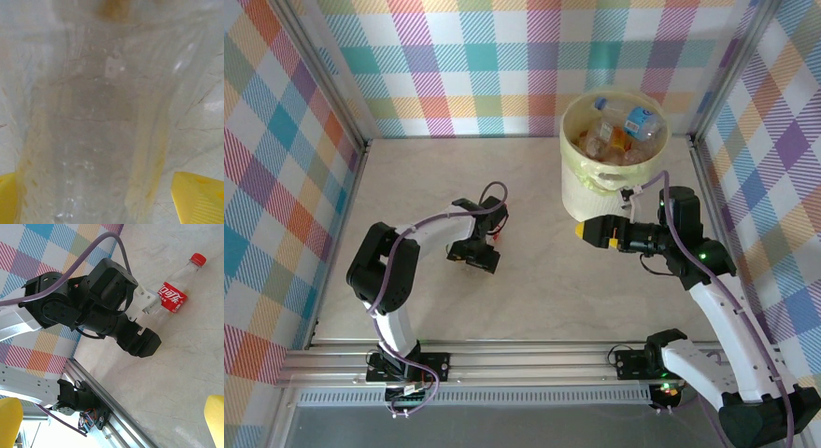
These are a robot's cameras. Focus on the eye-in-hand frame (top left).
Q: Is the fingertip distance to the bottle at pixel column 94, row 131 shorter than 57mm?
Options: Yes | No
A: Yes
